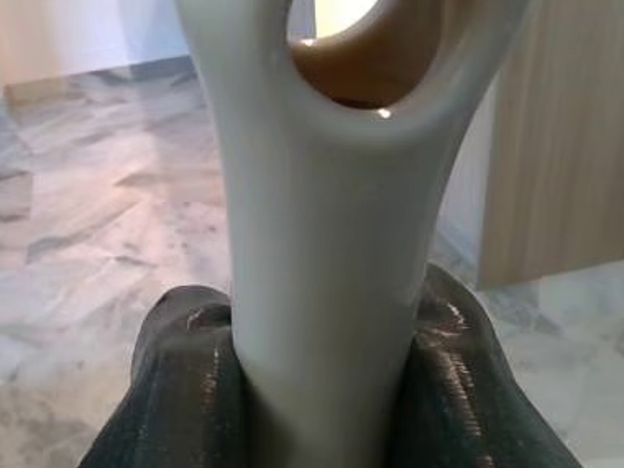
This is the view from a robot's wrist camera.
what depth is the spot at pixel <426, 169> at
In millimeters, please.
64
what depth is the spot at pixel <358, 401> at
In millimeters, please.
73
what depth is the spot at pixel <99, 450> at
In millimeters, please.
67
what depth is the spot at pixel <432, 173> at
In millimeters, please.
65
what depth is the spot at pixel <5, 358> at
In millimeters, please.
1261
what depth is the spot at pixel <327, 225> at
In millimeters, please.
62
